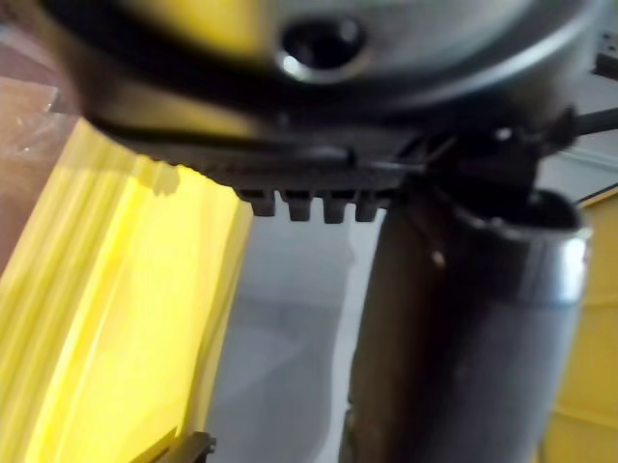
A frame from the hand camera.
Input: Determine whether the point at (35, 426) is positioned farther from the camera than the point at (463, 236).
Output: yes
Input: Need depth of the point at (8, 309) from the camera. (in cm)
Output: 13.8
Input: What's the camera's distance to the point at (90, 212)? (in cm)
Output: 15.5
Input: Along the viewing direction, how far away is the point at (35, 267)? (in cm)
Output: 14.4
